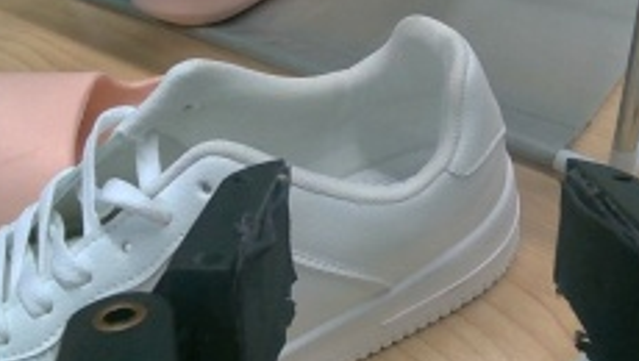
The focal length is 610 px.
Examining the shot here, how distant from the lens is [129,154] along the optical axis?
0.212 meters

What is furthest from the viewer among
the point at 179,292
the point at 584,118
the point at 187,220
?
the point at 584,118

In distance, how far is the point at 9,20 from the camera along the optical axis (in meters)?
0.521

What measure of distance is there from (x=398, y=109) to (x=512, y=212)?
0.201ft

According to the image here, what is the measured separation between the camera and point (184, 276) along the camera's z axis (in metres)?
0.072

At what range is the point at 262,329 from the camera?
8.0cm

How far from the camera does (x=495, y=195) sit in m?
0.217

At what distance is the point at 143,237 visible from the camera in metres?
0.190

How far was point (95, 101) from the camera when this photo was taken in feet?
1.034

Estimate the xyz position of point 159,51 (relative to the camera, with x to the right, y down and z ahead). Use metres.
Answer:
(-0.111, -0.091, 0.435)

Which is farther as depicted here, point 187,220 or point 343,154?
point 343,154

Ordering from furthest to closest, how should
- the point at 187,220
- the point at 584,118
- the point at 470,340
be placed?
the point at 584,118 → the point at 470,340 → the point at 187,220

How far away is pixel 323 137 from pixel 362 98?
23 mm

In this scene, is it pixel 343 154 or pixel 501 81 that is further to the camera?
pixel 501 81

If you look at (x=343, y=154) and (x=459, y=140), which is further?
(x=343, y=154)

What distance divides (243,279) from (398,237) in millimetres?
130

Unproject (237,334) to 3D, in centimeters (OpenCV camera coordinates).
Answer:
(-0.9, 1.8, 7.2)

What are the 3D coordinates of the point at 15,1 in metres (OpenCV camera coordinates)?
(-0.263, -0.156, 0.546)

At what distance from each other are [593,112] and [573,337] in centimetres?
12.9

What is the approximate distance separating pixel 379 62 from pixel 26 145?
0.538ft

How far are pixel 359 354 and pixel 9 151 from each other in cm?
17.9

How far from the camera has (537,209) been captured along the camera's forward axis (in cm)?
26.7

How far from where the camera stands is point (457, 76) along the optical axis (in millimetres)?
199
